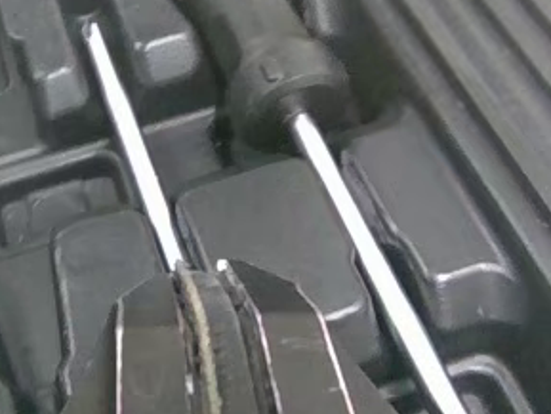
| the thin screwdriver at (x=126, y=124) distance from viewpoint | 13 cm |
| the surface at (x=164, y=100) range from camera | 13 cm |
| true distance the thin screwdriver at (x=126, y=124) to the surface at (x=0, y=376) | 5 cm |
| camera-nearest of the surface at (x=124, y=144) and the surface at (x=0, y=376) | The surface at (x=0, y=376) |
